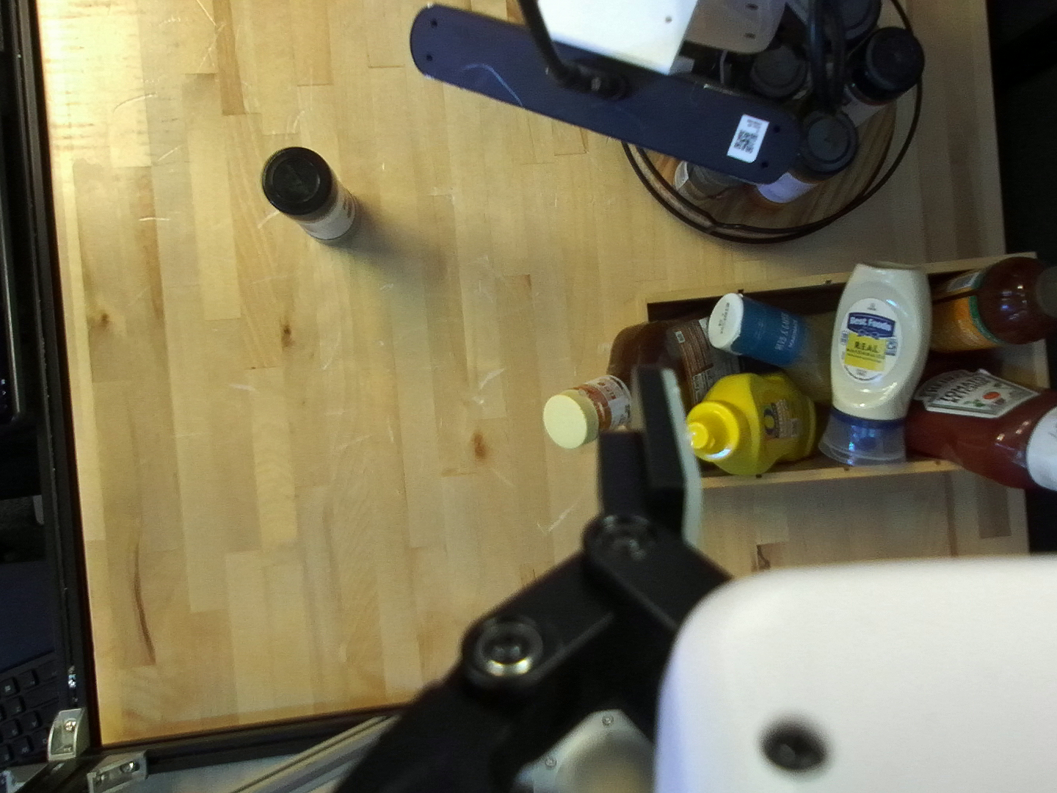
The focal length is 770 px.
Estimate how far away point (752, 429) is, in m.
0.52
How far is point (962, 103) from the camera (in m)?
0.66
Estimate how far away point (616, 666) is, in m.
0.11
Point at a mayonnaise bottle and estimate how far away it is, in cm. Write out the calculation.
Position in the image: (883, 309)
Endpoints: (860, 464), (893, 265)
Apparent span = sqrt((893 - 860)^2 + (464 - 265)^2) = 202 px
Physical span ≈ 13.8 cm
Depth = focal length * physical span / apparent span = 770 * 13.8 / 202 = 52.6 cm
